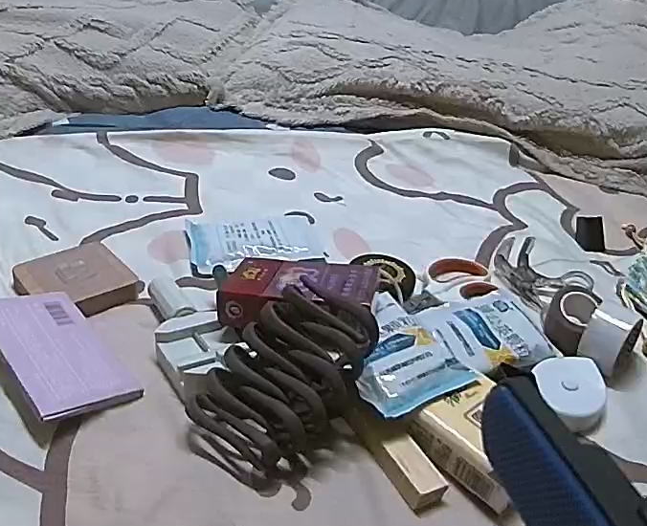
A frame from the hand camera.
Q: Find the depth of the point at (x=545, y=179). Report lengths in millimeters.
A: About 609 mm.
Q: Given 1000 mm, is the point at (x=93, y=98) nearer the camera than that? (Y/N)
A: Y.
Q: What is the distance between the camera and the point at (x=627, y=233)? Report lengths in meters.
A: Close to 0.528 m.
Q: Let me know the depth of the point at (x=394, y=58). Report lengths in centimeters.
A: I'd estimate 68.5 cm.
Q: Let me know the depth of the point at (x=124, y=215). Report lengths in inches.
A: 18.7 in from the camera.
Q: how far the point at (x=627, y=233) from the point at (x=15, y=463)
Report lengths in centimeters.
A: Approximately 54.3 cm.
